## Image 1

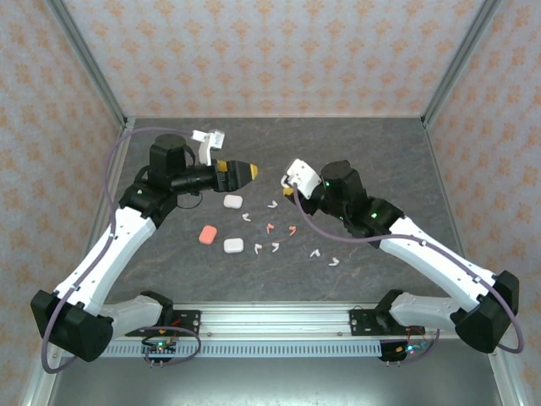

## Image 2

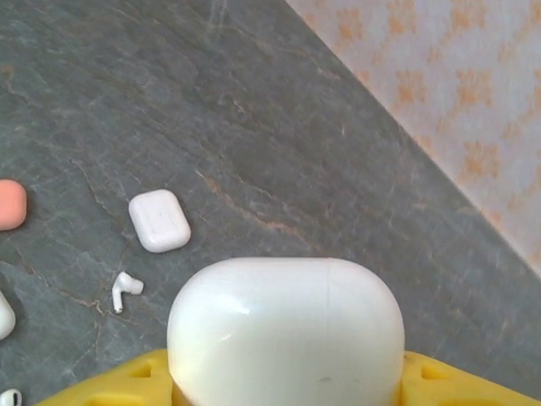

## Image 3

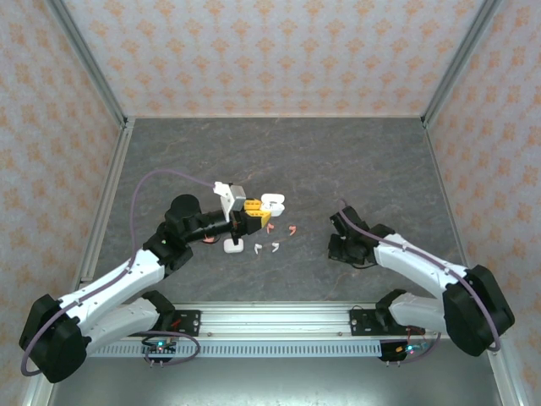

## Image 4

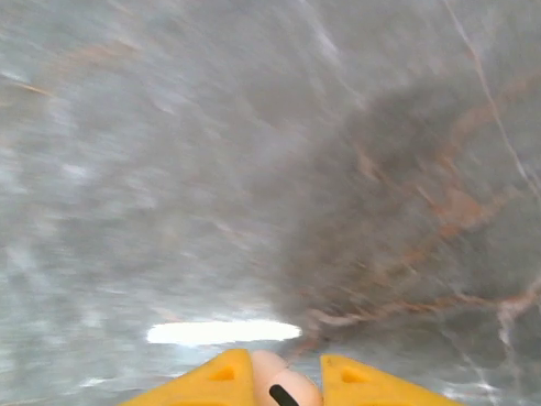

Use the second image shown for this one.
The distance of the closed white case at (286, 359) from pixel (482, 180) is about 0.575 m.
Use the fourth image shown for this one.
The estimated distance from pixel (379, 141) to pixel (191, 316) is 0.071 m.
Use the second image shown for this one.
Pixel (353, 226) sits 0.476 m from the camera.
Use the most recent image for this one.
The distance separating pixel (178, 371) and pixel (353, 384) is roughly 0.070 m.
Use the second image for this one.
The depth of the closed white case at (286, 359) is 0.072 m.
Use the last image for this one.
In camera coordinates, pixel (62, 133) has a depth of 0.125 m.
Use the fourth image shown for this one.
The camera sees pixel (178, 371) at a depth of 0.128 m.
